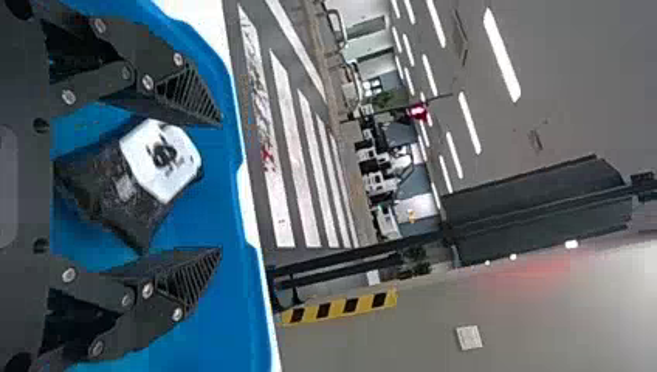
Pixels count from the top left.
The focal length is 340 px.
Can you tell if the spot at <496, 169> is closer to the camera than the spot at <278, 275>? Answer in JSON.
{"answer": false}
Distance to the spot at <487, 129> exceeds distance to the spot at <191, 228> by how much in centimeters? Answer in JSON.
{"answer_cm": 529}
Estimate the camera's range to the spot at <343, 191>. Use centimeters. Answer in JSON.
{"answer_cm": 617}
